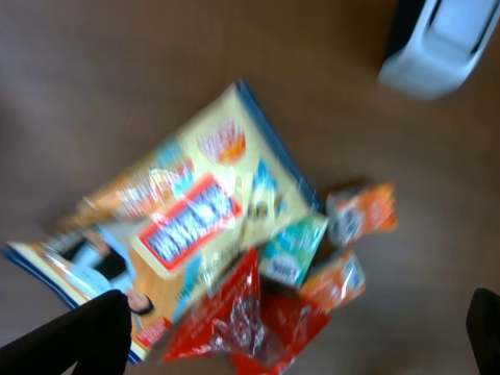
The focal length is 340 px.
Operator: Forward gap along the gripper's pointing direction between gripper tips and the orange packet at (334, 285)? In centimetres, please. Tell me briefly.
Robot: Estimated 20.7 cm.
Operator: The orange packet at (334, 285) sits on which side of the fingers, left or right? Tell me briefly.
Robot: Confirmed: right.
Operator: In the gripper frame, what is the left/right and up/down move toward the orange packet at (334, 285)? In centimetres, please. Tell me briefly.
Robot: Go 3.8 cm to the right and 17.9 cm down.
